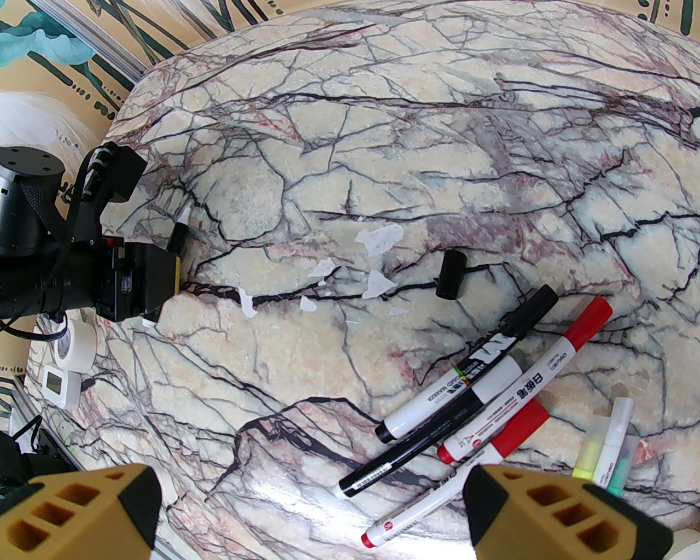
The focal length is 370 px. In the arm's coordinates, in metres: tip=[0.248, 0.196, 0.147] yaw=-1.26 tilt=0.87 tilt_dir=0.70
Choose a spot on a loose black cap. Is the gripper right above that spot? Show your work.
Loose black cap: at (450, 274)
Where the gripper would land: (414, 424)
Error right in the image: about 0.030 m
Error up in the image: about 0.094 m
Image right, in the arm's axes = (cos(yaw), sin(yaw)) = (cos(-1.26), sin(-1.26)) = (0.306, -0.952)
Image up, in the arm's axes = (-sin(yaw), cos(yaw)) = (0.952, 0.306)
Move = error right * image right + error up * image up = 0.030 * (0.306, -0.952) + 0.094 * (0.952, 0.306) = (0.099, 0.000) m
Goal = tip + move = (0.248, 0.196) + (0.099, 0.000) = (0.347, 0.196) m
Distance to move = sqrt(0.099^2 + 0.000^2) = 0.099 m
Lined up (within 0.02 m)? 0.099 >= 0.02, so no
